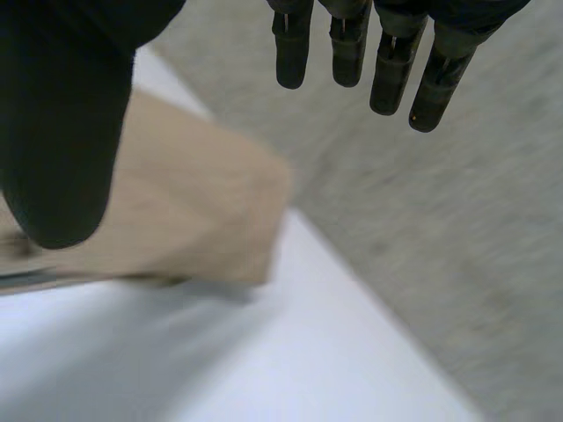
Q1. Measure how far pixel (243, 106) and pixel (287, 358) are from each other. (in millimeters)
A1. 537 millimeters

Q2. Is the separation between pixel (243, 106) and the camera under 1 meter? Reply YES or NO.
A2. YES

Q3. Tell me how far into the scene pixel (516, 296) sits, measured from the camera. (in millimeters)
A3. 544 millimeters

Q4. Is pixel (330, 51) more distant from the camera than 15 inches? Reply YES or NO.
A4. YES

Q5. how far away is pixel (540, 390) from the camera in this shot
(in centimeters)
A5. 53.8 centimeters

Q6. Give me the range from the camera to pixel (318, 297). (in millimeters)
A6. 478 millimeters

